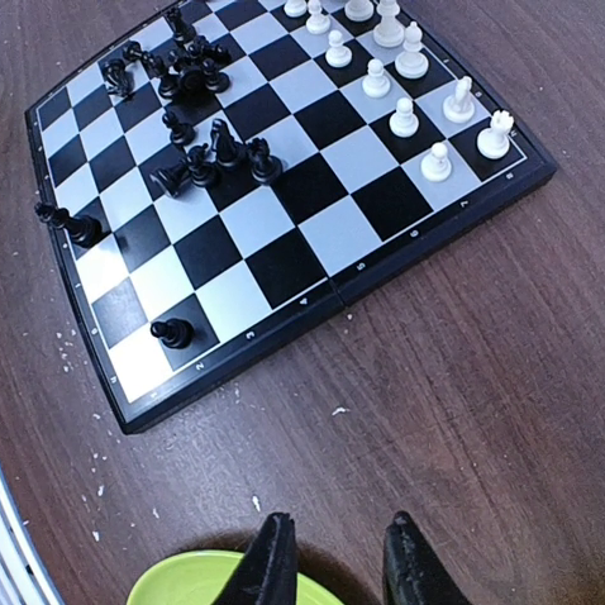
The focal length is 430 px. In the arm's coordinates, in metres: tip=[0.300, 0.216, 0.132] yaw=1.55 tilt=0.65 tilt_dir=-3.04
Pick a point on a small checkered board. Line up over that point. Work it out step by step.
Small checkered board: pixel (251, 262)
Where the gripper would land: (361, 460)
Error right in the picture ≈ -0.053 m
Error up in the picture ≈ 0.102 m
Picture right, in the arm's axes = (cos(yaw), sin(yaw)) = (cos(1.55), sin(1.55)) = (0.021, 1.000)
Picture up, in the arm's axes = (-sin(yaw), cos(yaw)) = (-1.000, 0.021)
Move = error right × picture right + error up × picture up = -0.053 × (0.021, 1.000) + 0.102 × (-1.000, 0.021) = (-0.103, -0.051) m
Goal = tip + move = (0.300, 0.216) + (-0.103, -0.051) = (0.197, 0.165) m
Distance to move = √((-0.103)² + (-0.051)²) = 0.115 m
Lined up before the move (within 0.02 m)? 0.115 ≥ 0.02, so no
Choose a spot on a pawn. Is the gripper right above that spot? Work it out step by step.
Pawn: pixel (403, 120)
Where the gripper would land: (361, 460)
Error right in the picture ≈ 0.030 m
Error up in the picture ≈ 0.173 m
Picture right, in the arm's axes = (cos(yaw), sin(yaw)) = (cos(1.55), sin(1.55)) = (0.021, 1.000)
Picture up, in the arm's axes = (-sin(yaw), cos(yaw)) = (-1.000, 0.021)
Move = error right × picture right + error up × picture up = 0.030 × (0.021, 1.000) + 0.173 × (-1.000, 0.021) = (-0.172, 0.034) m
Goal = tip + move = (0.300, 0.216) + (-0.172, 0.034) = (0.128, 0.250) m
Distance to move = √((-0.172)² + 0.034²) = 0.175 m
Lined up (within 0.02 m)? 0.175 ≥ 0.02, so no
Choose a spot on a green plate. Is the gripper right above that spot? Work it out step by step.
Green plate: pixel (186, 581)
Where the gripper would land: (361, 460)
Error right in the picture ≈ -0.099 m
Error up in the picture ≈ -0.076 m
Picture right, in the arm's axes = (cos(yaw), sin(yaw)) = (cos(1.55), sin(1.55)) = (0.021, 1.000)
Picture up, in the arm's axes = (-sin(yaw), cos(yaw)) = (-1.000, 0.021)
Move = error right × picture right + error up × picture up = -0.099 × (0.021, 1.000) + (-0.076) × (-1.000, 0.021) = (0.074, -0.101) m
Goal = tip + move = (0.300, 0.216) + (0.074, -0.101) = (0.374, 0.115) m
Distance to move = √(0.074² + (-0.101)²) = 0.125 m
Lined up (within 0.02 m)? 0.125 ≥ 0.02, so no
